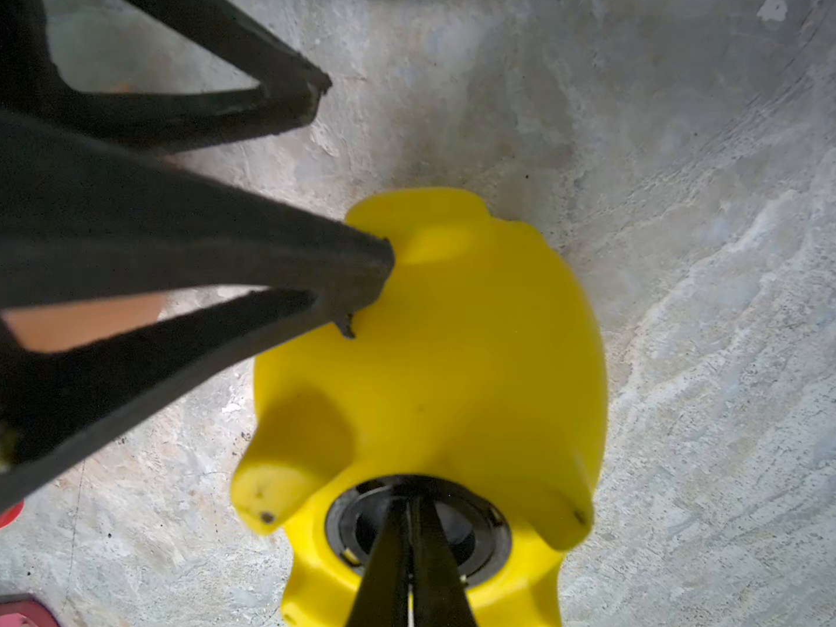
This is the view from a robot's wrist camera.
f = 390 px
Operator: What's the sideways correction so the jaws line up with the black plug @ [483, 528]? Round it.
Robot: Right: 0.02 m.
